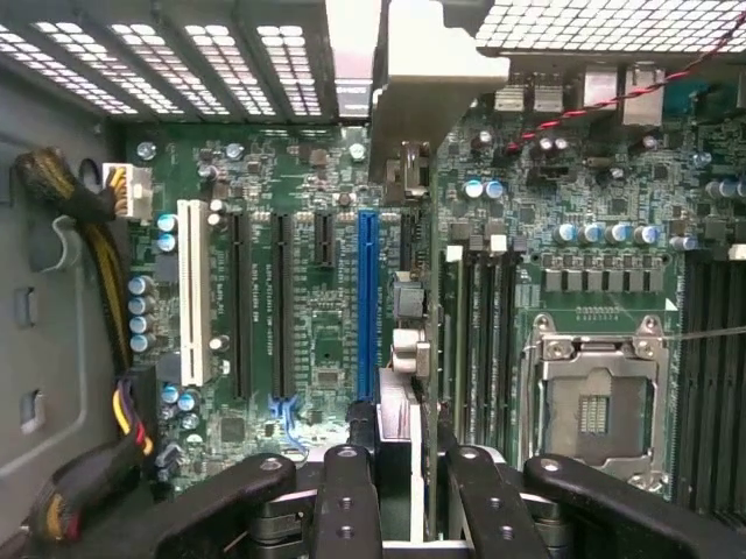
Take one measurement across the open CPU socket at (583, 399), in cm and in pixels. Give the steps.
Actual size ≈ 7.2 cm
Edge pixels: (525, 397), (663, 403)
Apparent size = √((663 − 525)² + (403 − 397)²) = 138 px
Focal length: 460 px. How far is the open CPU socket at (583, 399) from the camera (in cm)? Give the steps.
Distance from the camera = focal length × actual size ÷ apparent size = 460 × 7.2 ÷ 138 = 24.0 cm
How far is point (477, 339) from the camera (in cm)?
22.6
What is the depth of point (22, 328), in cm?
16.1
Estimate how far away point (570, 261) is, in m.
0.226
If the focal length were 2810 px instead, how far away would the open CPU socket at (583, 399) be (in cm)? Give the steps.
Distance from the camera = focal length × actual size ÷ apparent size = 2810 × 7.2 ÷ 138 = 146.6 cm
